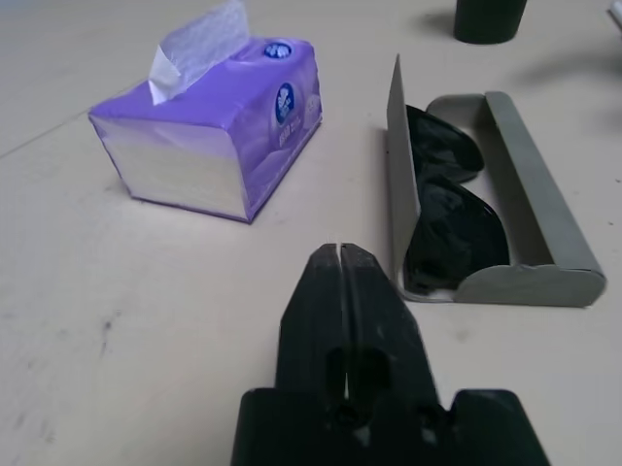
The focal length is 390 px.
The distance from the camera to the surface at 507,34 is 0.39 m.
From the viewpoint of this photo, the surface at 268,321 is 0.18 m away.
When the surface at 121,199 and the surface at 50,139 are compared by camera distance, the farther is the surface at 50,139.
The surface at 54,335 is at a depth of 0.18 m.
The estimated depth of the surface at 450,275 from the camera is 0.17 m.
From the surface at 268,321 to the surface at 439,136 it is 0.15 m.
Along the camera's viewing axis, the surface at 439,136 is 0.24 m out.
